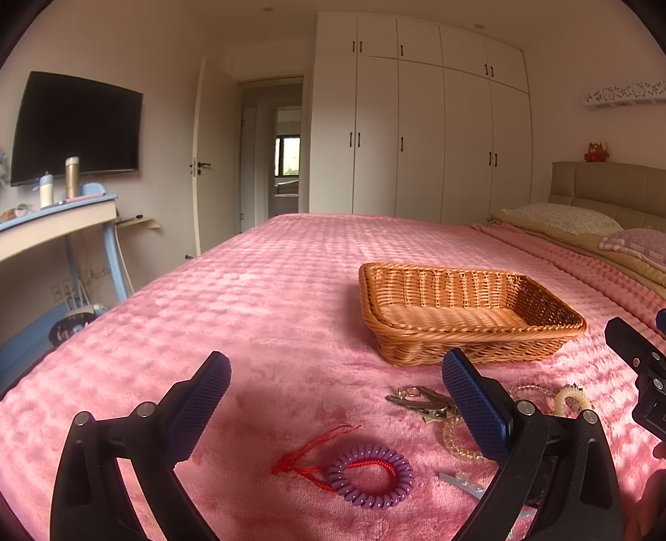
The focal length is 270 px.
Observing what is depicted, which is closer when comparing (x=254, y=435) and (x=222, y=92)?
(x=254, y=435)

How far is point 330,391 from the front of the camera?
217 mm

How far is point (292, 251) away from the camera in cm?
65.8

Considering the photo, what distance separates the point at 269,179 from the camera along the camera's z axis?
383.7cm

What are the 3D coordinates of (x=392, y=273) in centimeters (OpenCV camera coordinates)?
(8.6, 0.4, 38.1)

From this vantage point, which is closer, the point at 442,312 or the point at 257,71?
the point at 442,312

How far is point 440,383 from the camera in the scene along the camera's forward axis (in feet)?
0.741

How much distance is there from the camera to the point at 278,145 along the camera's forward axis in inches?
163.00

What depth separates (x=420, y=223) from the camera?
1.351 metres

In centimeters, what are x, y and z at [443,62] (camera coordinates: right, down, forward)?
(96.1, -184.5, 164.9)

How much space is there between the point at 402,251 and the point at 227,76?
270.0 centimetres

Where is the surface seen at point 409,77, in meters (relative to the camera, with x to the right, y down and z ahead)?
(0.636, -1.634, 1.739)

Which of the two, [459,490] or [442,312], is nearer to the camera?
[459,490]

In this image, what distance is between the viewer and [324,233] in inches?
35.44

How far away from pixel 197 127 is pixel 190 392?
2370 mm

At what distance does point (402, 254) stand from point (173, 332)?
559 millimetres

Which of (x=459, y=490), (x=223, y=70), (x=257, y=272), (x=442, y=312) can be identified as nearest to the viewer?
(x=459, y=490)

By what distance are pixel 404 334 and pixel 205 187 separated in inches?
94.41

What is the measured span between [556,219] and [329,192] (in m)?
1.657

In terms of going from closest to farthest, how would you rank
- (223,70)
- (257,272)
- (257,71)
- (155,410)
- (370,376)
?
1. (155,410)
2. (370,376)
3. (257,272)
4. (223,70)
5. (257,71)

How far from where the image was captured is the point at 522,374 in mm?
223

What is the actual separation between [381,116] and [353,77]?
0.430 meters

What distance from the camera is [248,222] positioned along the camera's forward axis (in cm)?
391.4
